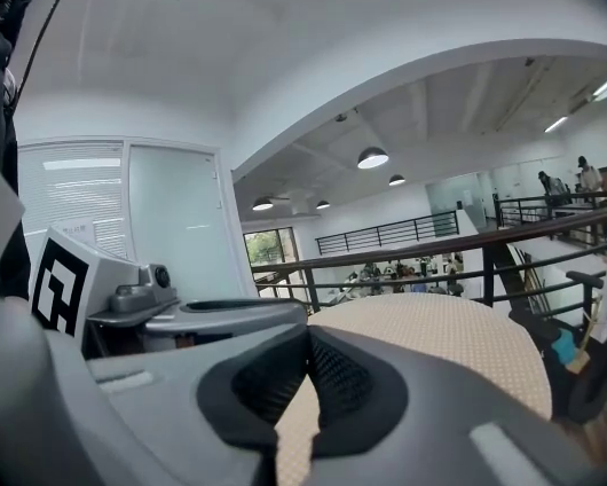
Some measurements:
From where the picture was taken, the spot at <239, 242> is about 194 centimeters away.
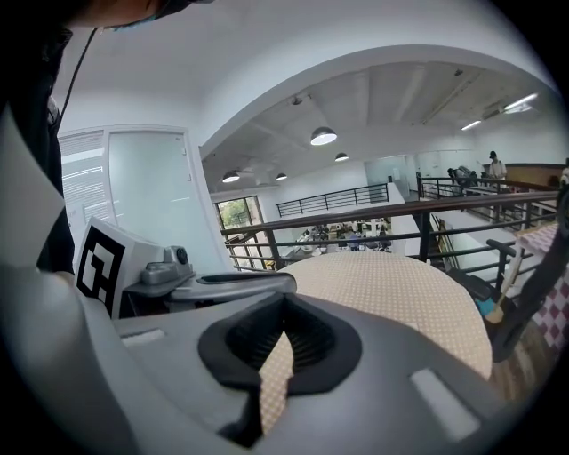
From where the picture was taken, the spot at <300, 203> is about 787 centimeters away.
